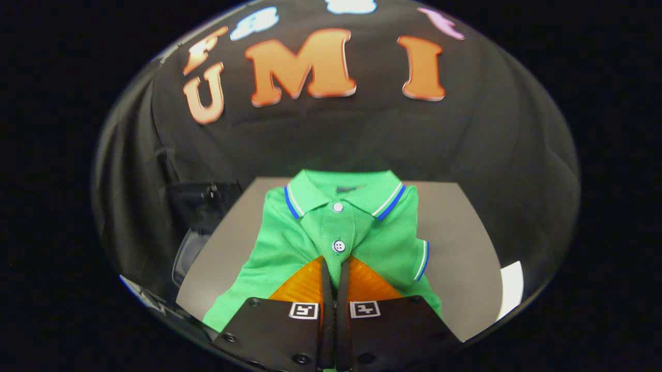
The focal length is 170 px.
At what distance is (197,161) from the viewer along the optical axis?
2.519ft

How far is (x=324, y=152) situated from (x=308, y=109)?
19.8 cm

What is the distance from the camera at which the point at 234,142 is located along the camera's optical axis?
64.2cm

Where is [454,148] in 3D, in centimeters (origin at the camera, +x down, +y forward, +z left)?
(-21.5, 55.8, -49.6)

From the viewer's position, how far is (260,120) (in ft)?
1.839

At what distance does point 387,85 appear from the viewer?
17.35 inches

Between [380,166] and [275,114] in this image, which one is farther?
[380,166]

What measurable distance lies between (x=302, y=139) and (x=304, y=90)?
0.215m

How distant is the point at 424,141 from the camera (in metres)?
0.562

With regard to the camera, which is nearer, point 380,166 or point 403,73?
point 403,73

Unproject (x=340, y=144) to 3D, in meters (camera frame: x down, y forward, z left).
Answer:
(-0.205, 0.609, -0.017)

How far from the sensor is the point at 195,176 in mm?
801

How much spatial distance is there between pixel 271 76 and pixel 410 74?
48.4cm

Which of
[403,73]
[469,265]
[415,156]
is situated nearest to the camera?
[469,265]

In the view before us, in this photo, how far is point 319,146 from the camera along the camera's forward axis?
2.042 feet

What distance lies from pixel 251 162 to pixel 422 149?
2.455ft

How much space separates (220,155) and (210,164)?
139mm

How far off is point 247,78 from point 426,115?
69.0cm

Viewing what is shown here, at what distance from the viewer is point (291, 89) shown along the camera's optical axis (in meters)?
0.468

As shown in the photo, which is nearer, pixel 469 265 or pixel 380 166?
pixel 469 265

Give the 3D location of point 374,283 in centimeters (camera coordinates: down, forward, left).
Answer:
(6.8, 9.4, -2.5)

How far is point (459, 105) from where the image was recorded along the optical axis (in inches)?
17.23

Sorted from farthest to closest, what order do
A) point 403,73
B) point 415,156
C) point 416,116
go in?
point 415,156 → point 416,116 → point 403,73
